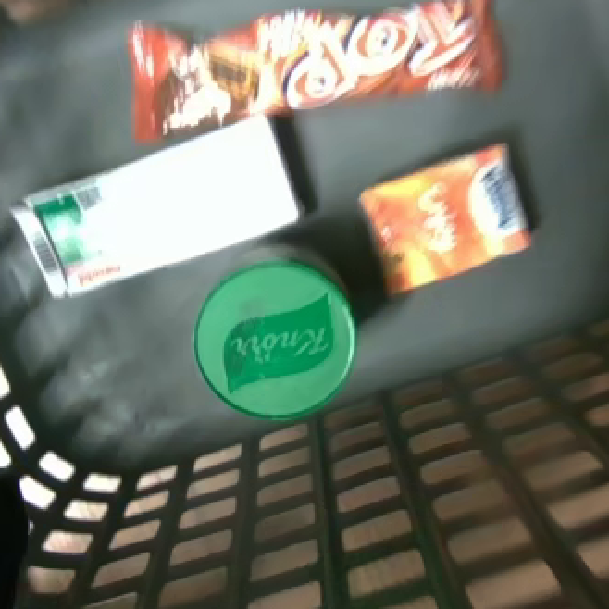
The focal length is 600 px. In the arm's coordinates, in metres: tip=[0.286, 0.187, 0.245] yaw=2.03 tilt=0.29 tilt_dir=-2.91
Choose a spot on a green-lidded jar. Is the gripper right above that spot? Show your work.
Green-lidded jar: at (276, 328)
Going straight down, the gripper lands at: (301, 319)
Offset right in the image ≈ -0.010 m
Offset up in the image ≈ -0.003 m
Image right, in the arm's axes = (cos(yaw), sin(yaw)) = (cos(2.03), sin(2.03)) = (-0.443, 0.896)
Image up, in the arm's axes = (-sin(yaw), cos(yaw)) = (-0.896, -0.443)
Move = offset right × image right + offset up × image up = -0.010 × (-0.443, 0.896) + (-0.003) × (-0.896, -0.443) = (0.007, -0.008) m
Target = tip + move = (0.286, 0.187) + (0.007, -0.008) = (0.293, 0.179) m
Length of the move = √(0.007² + (-0.008)²) = 0.011 m
Lined up (within 0.02 m)? 0.011 < 0.02, so yes
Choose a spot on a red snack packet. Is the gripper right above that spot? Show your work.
Red snack packet: at (310, 56)
Going straight down, the gripper lands at: (301, 319)
Offset right in the image ≈ 0.005 m
Offset up in the image ≈ 0.111 m
Image right, in the arm's axes = (cos(yaw), sin(yaw)) = (cos(2.03), sin(2.03)) = (-0.443, 0.896)
Image up, in the arm's axes = (-sin(yaw), cos(yaw)) = (-0.896, -0.443)
Move = offset right × image right + offset up × image up = 0.005 × (-0.443, 0.896) + 0.111 × (-0.896, -0.443) = (-0.102, -0.045) m
Target = tip + move = (0.286, 0.187) + (-0.102, -0.045) = (0.184, 0.142) m
Length of the move = √((-0.102)² + (-0.045)²) = 0.111 m
Lined up (within 0.02 m)? 0.111 ≥ 0.02, so no
